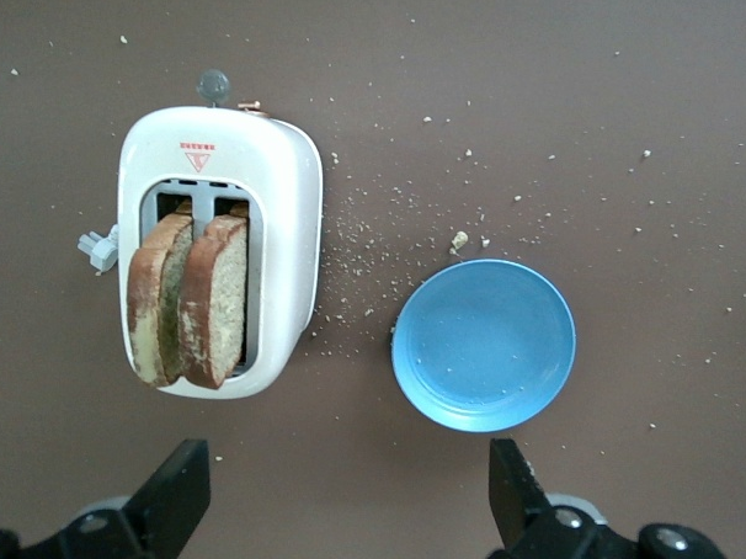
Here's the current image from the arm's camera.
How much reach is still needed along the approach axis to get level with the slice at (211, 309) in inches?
Approximately 4.9 in
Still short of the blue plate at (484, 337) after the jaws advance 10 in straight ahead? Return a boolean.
True
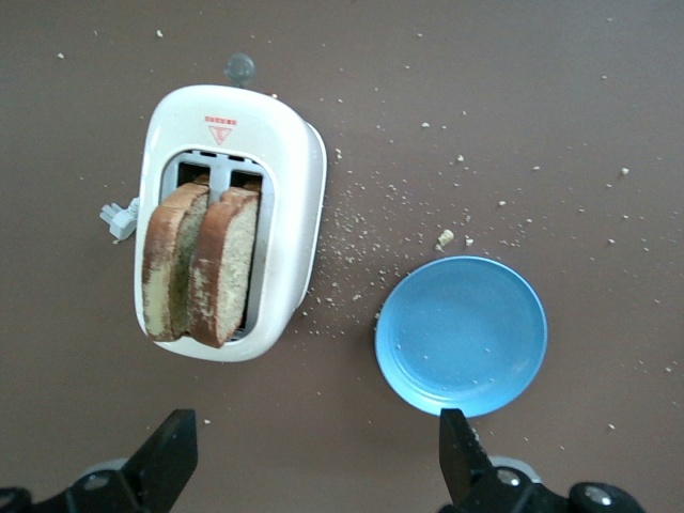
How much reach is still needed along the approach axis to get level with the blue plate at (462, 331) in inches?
Approximately 12.9 in
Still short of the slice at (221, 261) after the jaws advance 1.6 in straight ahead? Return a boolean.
True
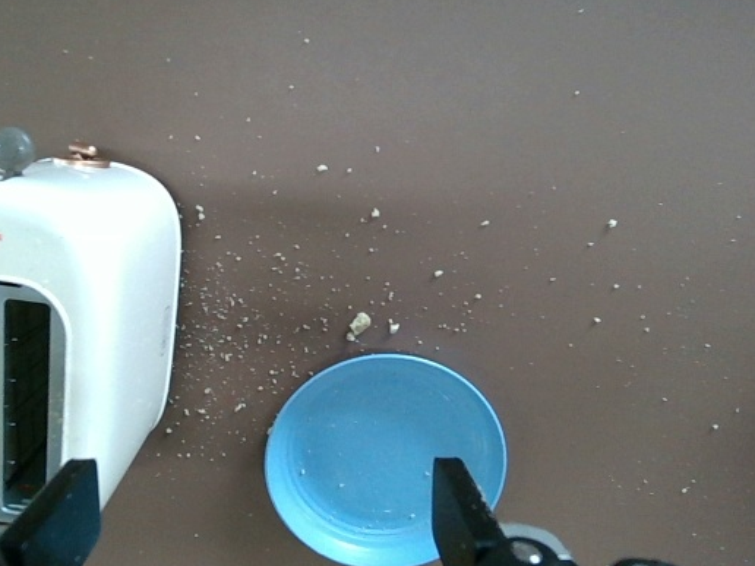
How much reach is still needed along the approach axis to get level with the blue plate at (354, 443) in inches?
Approximately 12.0 in
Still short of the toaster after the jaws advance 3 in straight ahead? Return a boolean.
True
